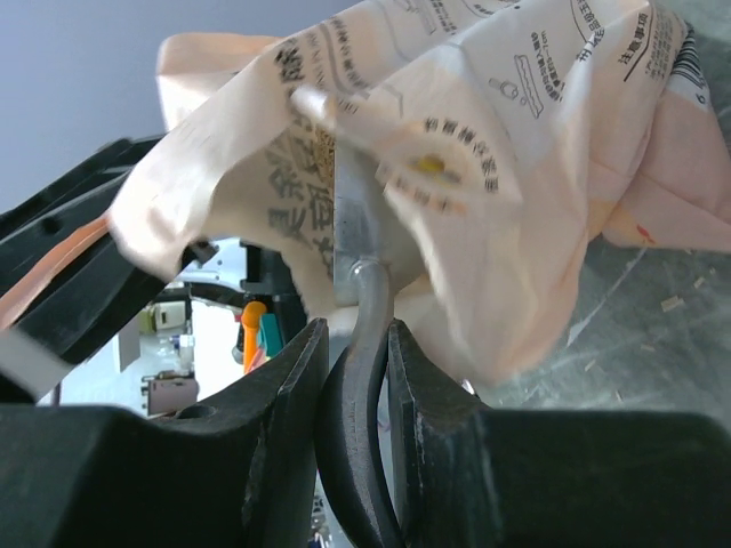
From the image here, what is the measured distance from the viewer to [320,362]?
0.122 metres

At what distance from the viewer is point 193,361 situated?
263.3 centimetres

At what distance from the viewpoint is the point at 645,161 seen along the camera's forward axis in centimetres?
19.0

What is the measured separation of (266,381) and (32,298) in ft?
0.519

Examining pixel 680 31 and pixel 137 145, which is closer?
pixel 680 31

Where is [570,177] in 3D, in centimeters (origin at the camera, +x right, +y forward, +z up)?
(6.9, 15.8, 3.3)

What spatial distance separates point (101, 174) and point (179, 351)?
2693mm

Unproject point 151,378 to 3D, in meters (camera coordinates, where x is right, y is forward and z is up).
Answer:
(-1.207, 2.417, -0.578)

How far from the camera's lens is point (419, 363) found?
100 millimetres

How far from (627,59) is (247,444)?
18.6 cm

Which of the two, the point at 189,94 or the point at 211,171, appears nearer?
the point at 211,171

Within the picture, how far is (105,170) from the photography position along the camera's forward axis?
0.725 ft

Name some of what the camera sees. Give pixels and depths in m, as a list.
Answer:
- grey metal scoop (355, 246): 0.153 m

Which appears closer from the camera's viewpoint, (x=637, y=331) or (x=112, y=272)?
(x=112, y=272)

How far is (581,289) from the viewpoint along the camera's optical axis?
0.273m

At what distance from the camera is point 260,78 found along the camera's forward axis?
0.494ft

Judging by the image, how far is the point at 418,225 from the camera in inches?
5.23

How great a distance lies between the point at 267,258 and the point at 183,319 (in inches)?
102.02
